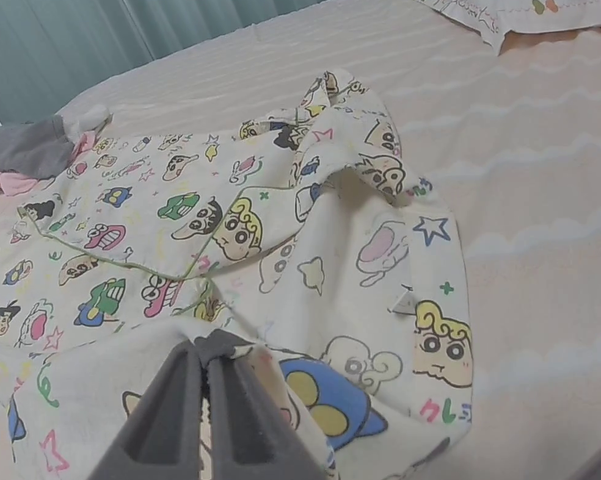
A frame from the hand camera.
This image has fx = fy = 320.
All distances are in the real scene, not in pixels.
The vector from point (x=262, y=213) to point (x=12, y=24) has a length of 2373 millimeters.
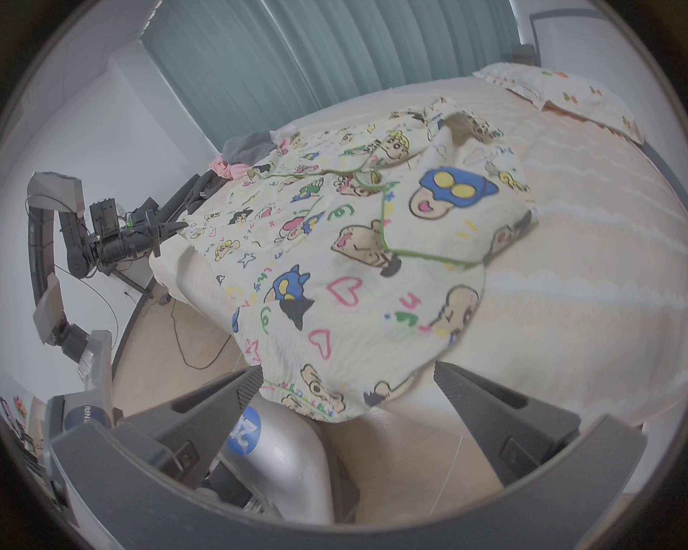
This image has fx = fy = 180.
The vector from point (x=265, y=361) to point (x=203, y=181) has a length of 848 millimeters.
